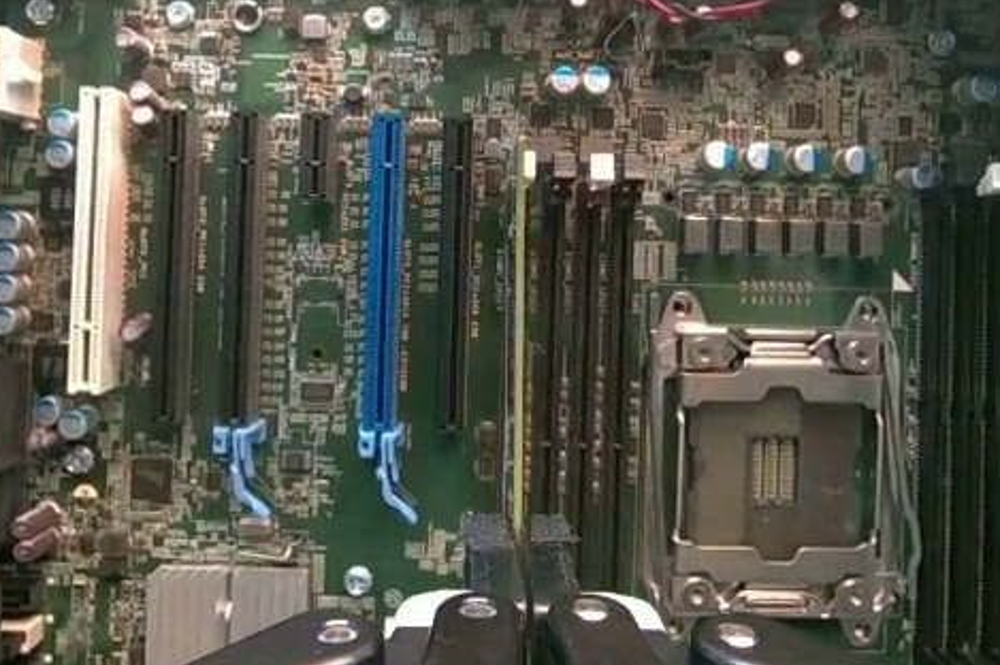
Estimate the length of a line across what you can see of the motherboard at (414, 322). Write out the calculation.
Actual size ≈ 27.3 cm
Opposite edges: (2, 347), (921, 292)
Size in the image = √((921 − 2)² + (347 − 292)²) = 921 px
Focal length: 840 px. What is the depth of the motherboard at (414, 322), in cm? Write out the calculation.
Depth = focal length × actual size ÷ size in the image = 840 × 27.3 ÷ 921 = 24.9 cm
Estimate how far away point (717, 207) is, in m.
0.250
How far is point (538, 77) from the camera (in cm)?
25.1
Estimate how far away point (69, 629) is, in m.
0.242
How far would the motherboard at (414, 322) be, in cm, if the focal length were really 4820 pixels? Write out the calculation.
Depth = focal length × actual size ÷ size in the image = 4820 × 27.3 ÷ 921 = 142.9 cm
